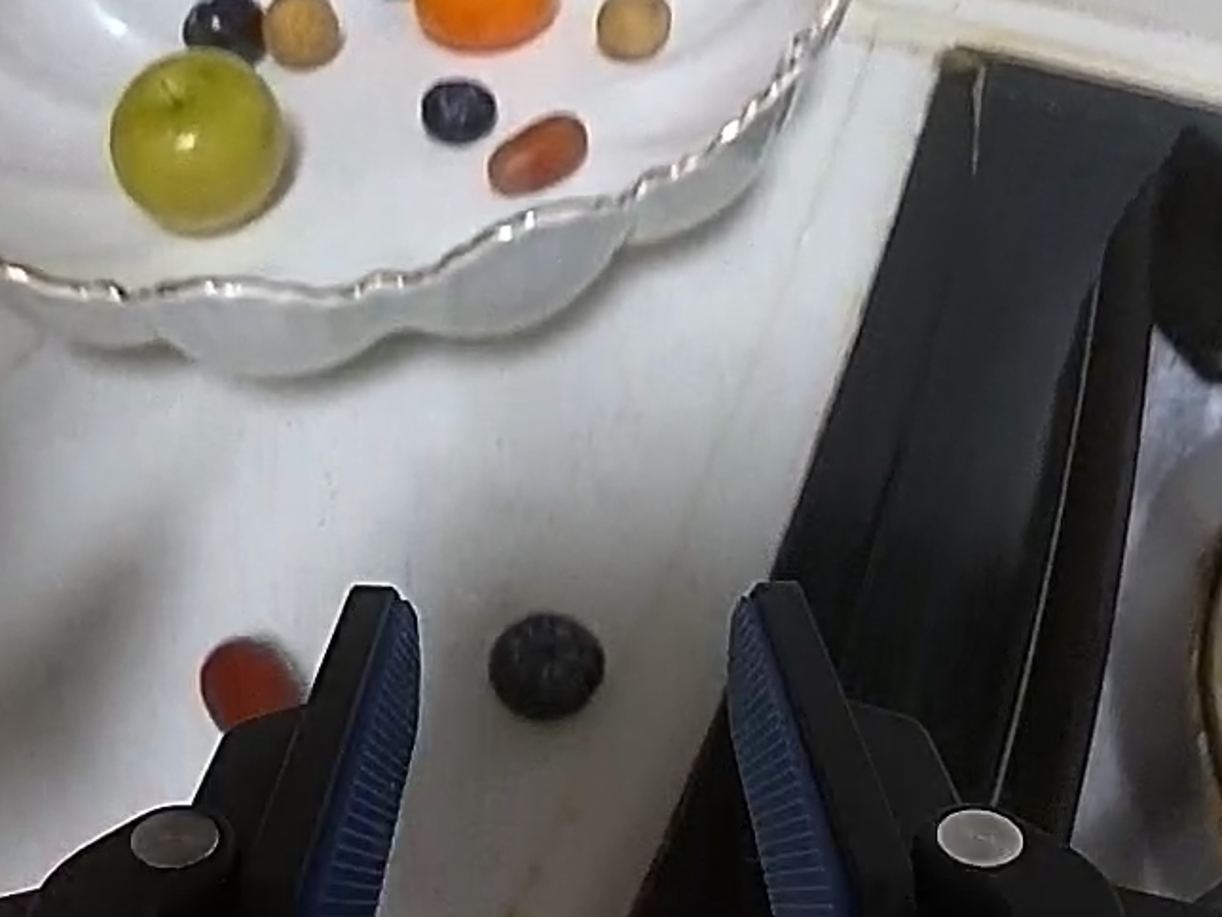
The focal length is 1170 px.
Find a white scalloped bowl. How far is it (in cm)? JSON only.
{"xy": [391, 234], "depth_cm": 30.6}
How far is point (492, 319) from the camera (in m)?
0.247
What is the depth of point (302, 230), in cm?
31.1
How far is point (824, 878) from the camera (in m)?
0.076
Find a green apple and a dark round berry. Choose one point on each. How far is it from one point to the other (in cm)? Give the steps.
Green apple: pixel (202, 149), depth ≈ 28.6 cm
Dark round berry: pixel (551, 661), depth ≈ 21.4 cm
Gap across the image ≈ 14.0 cm
Depth gap = 28.6 − 21.4 = 7.2 cm
Distance = √(gap across the image² + depth gap²) = √(14.0² + 7.2²) = 15.7 cm
